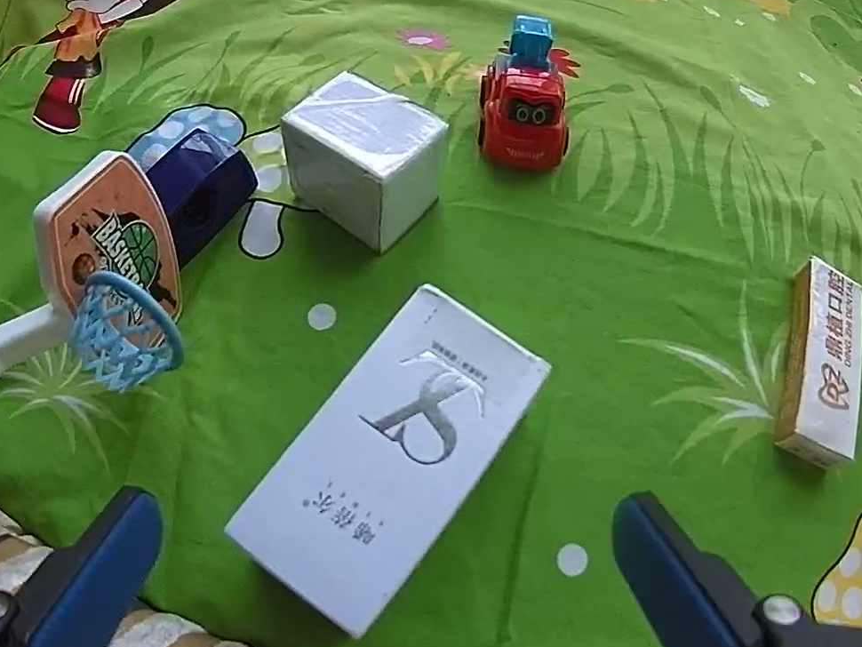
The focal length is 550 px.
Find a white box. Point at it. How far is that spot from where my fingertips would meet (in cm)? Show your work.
Where the fingertips would meet: at (393, 483), depth ≈ 12.9 cm
White box: at (358, 499), depth ≈ 12.2 cm
Forward = object depth - fingertip depth = 12.2 - 12.9 = -0.7 cm
Right of the fingertips ≈ -0.8 cm
Down from the fingertips ≈ 0.2 cm
Distance = √(forward² + right² + down²) = √((-0.7)² + (-0.8)² + 0.2²) = 1.1 cm
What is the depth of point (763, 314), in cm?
17.5
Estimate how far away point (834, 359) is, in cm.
15.0
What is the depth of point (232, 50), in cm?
24.5
